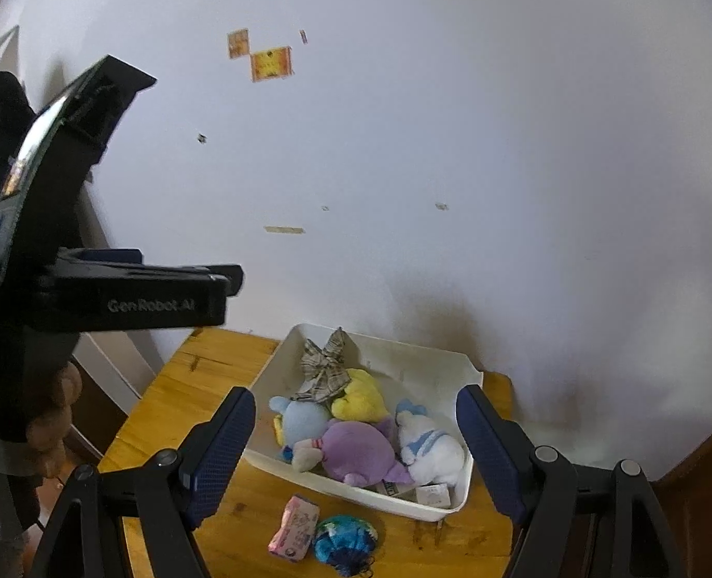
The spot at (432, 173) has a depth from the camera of 37.2 centimeters.
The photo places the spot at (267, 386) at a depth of 43.9 centimeters.
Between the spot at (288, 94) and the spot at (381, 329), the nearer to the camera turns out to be the spot at (288, 94).
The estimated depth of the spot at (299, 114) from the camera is 36.6 centimeters.
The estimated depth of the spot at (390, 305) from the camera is 49.6 centimeters.
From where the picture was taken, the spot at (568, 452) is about 62.0 centimeters away.
